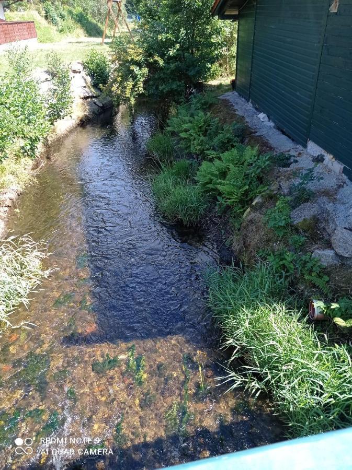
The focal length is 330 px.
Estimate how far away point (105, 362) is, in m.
4.457
